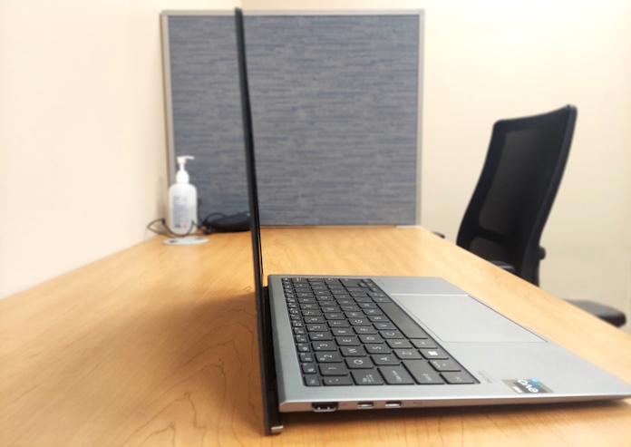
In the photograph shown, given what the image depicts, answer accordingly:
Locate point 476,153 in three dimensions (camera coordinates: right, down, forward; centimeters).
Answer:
(79, -34, 242)

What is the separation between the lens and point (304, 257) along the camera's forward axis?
0.77 metres

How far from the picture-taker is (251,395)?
37 centimetres

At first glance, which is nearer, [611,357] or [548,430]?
[548,430]

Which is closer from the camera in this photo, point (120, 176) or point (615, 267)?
point (120, 176)

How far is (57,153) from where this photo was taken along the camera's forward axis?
0.77 meters

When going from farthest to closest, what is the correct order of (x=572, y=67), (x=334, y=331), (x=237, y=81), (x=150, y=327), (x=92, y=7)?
(x=572, y=67), (x=237, y=81), (x=92, y=7), (x=150, y=327), (x=334, y=331)

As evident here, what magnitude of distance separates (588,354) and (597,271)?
2347 mm

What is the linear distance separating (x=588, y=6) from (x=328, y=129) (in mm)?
1719

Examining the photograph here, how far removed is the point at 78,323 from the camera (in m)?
0.55

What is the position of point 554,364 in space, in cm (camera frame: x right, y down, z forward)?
(19, 11, 39)

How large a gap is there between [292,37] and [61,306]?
1.07m

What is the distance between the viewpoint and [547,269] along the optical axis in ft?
8.20

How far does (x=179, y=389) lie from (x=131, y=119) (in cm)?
88

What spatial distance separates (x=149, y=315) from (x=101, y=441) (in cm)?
28

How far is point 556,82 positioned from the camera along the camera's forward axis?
7.80 ft

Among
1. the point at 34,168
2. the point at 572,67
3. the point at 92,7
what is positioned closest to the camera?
the point at 34,168

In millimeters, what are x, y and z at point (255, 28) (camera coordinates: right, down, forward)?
(-173, -560, 1417)

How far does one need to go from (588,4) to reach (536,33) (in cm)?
28

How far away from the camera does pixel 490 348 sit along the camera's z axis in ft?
1.36

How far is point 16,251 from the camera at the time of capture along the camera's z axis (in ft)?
2.20

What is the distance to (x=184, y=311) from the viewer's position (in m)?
0.59

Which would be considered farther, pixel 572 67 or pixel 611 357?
pixel 572 67
